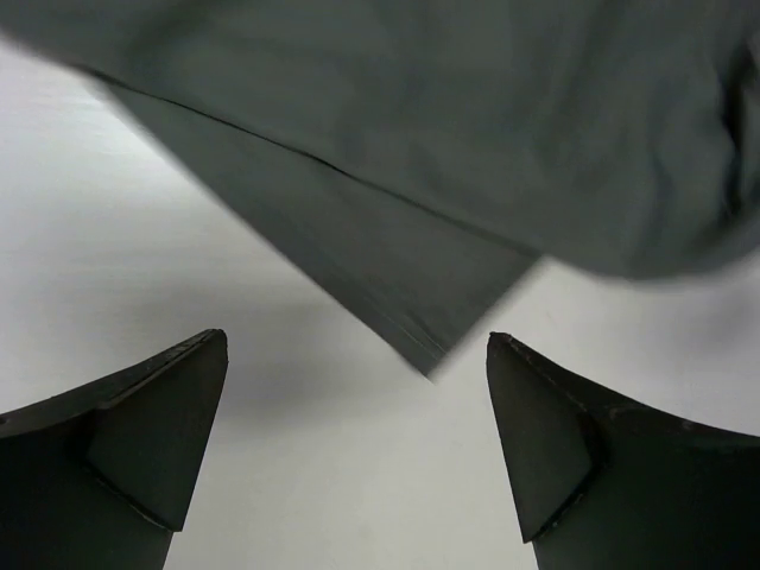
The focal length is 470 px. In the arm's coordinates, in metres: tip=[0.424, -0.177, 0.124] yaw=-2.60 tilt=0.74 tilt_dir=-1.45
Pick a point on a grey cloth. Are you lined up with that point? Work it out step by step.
Grey cloth: at (418, 147)
Where the gripper would land if lowered vertically: (292, 278)
Error right in the picture: about 0.070 m
Error up in the picture: about 0.068 m
Picture right, in the arm's axes = (cos(yaw), sin(yaw)) = (cos(-2.60), sin(-2.60)) = (-0.857, -0.516)
Picture up, in the arm's axes = (-sin(yaw), cos(yaw)) = (0.516, -0.857)
Move = error right * picture right + error up * picture up = 0.070 * (-0.857, -0.516) + 0.068 * (0.516, -0.857) = (-0.025, -0.094) m
Target = tip + move = (0.424, -0.177) + (-0.025, -0.094) = (0.399, -0.271) m
Length of the move = sqrt((-0.025)^2 + (-0.094)^2) = 0.097 m
Lined up (within 0.02 m)? 0.097 >= 0.02, so no
